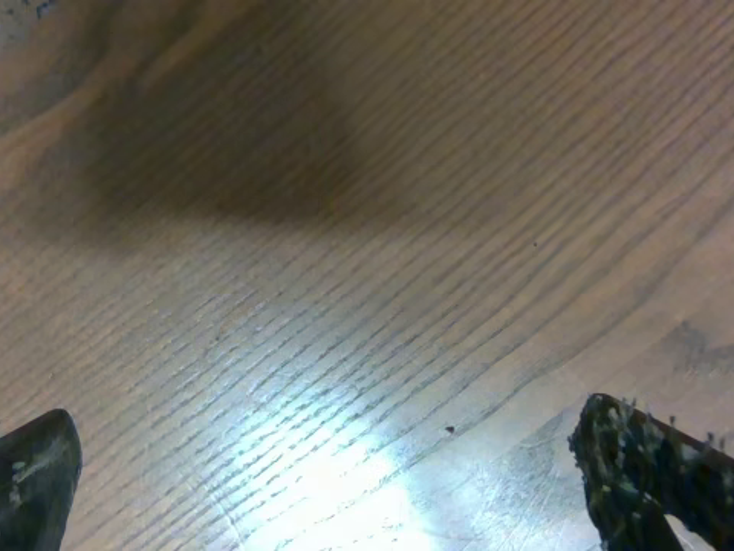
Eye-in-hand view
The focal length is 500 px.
**Question:** Depth estimate for point (389, 35), please. Don't use digits.
**Answer:** Seventeen centimetres.

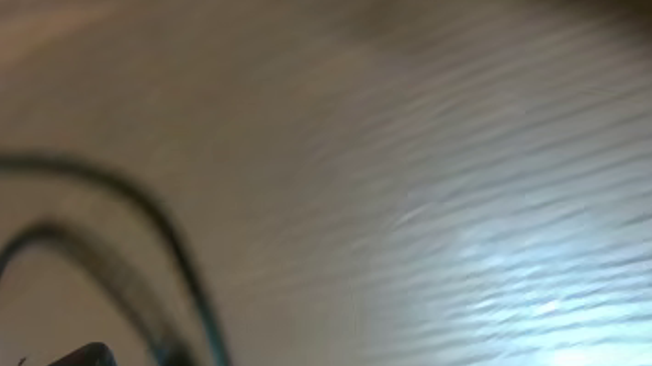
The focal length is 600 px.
**Question:** Depth estimate for point (370, 243), please. Don't use digits.
**Answer:** Eighteen centimetres.

